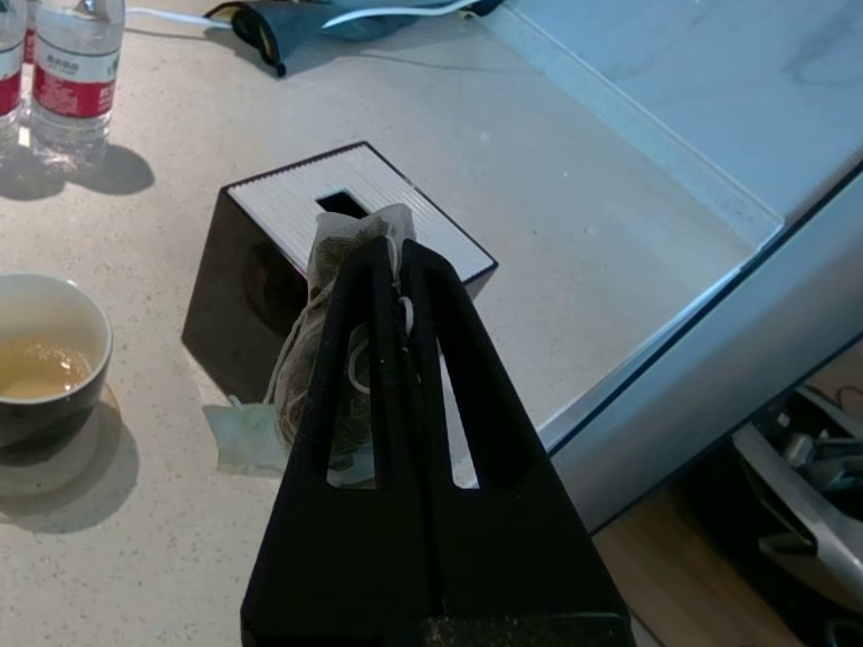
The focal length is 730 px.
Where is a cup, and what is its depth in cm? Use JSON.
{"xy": [11, 307], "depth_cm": 42.5}
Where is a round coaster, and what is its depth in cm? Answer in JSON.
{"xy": [1, 491], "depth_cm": 43.5}
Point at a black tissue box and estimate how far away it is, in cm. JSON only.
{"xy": [249, 290], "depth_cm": 45.1}
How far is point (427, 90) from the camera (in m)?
0.885
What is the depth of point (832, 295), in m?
0.880
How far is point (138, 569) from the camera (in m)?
0.431
